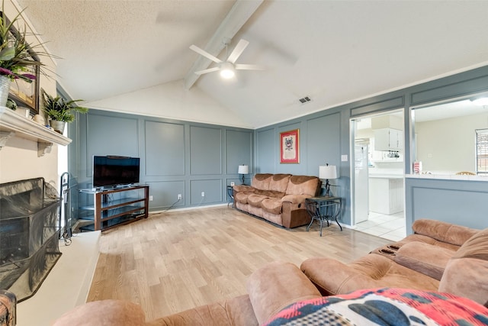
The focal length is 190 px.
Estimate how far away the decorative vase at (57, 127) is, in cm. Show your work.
Opposite edges: (49, 121), (65, 126)
Real span ≈ 18.1 cm
Span in the image = √((65 - 49)² + (126 - 121)²) = 17 px
Depth = focal length × real span / span in the image = 190 × 18.1 / 17 = 202.3 cm
